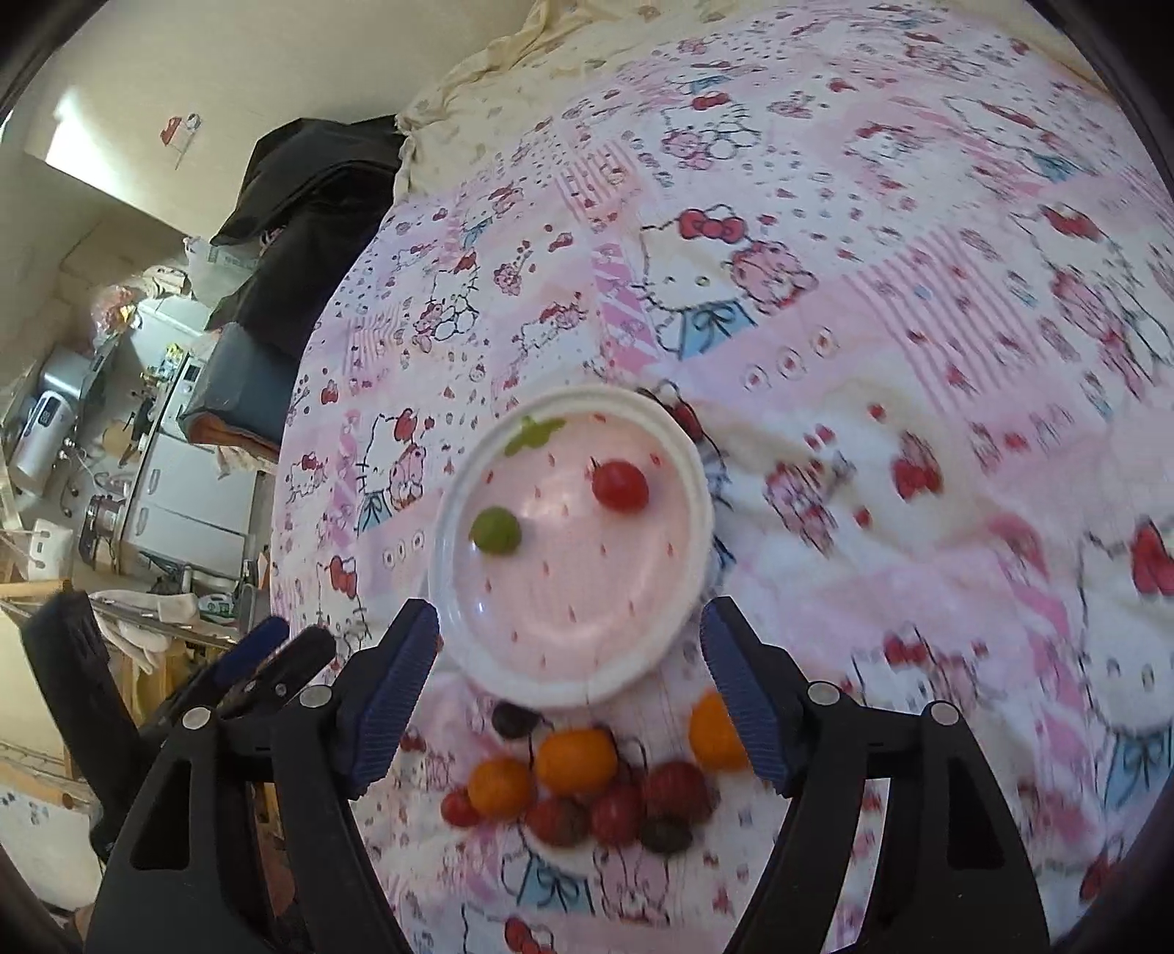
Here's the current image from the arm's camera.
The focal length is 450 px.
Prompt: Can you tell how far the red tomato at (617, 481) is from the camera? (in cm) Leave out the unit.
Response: 25.2

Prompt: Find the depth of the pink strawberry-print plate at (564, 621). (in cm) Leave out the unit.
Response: 26.7

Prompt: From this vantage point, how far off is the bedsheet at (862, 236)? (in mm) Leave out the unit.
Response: 196

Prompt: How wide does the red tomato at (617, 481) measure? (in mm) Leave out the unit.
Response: 31

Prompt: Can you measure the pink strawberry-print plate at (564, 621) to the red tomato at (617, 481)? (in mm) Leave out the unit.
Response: 91

